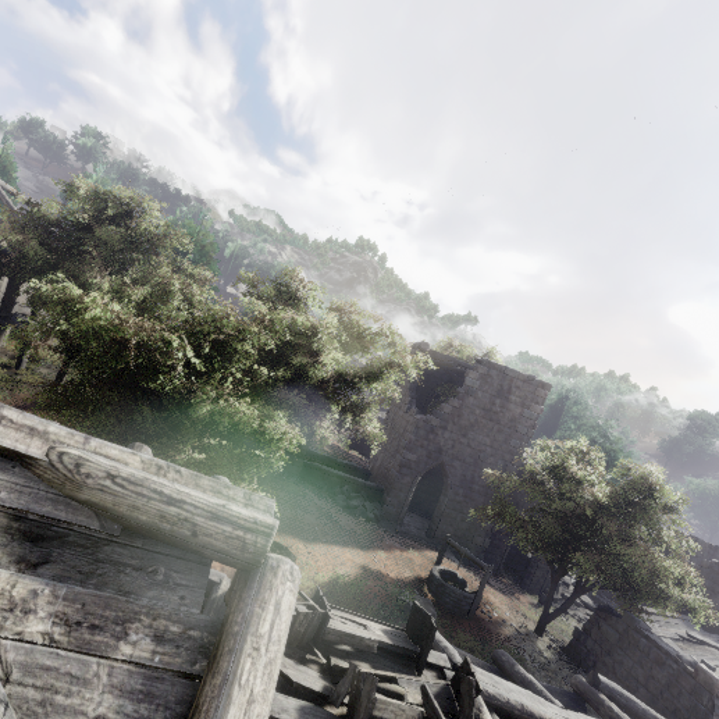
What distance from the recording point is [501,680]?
876 cm

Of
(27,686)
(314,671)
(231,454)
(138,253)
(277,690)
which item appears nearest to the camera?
(27,686)

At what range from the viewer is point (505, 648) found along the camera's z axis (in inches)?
578

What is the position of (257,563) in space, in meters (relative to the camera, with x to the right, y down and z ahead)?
(-0.77, 1.54, 3.21)

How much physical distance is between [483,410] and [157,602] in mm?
21616

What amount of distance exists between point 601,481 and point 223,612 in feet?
48.3

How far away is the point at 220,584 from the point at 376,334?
414 inches

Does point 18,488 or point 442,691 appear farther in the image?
point 442,691

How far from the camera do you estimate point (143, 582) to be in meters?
3.02

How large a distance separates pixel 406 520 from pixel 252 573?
23.2 meters

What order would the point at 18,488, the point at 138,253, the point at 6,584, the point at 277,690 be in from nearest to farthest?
the point at 6,584 < the point at 18,488 < the point at 277,690 < the point at 138,253

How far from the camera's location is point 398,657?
8.21 meters

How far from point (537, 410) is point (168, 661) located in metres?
23.3

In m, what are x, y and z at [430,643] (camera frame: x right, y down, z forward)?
(1.27, 5.17, 7.93)

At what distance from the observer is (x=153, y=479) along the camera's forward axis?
3.37m

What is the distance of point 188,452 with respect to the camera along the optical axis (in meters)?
10.1

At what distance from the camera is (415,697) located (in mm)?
6802

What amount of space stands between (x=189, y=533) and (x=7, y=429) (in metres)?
1.64

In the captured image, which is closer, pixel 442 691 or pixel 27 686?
pixel 27 686

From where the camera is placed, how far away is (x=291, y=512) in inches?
660

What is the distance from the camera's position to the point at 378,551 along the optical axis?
57.5 ft

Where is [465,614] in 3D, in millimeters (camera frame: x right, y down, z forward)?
(3723, 9127, 15726)

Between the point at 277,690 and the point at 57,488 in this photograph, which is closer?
the point at 57,488
